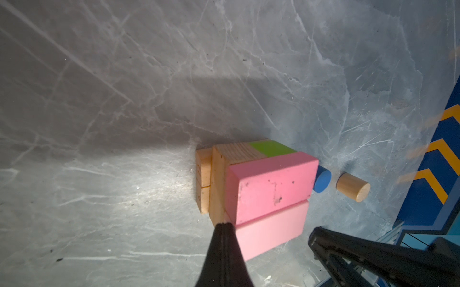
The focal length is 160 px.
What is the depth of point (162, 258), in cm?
15.0
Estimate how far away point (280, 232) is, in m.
0.11
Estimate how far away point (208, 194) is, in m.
0.13
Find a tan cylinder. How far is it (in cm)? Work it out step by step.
Pixel: (352, 185)
Opposite edges: (348, 196), (357, 177)
Size in the image = √((357 − 348)² + (196 − 177)²) = 21 px
Actual size ≈ 2.9 cm
Depth = focal length × actual size / size in the image = 160 × 2.9 / 21 = 22.1 cm
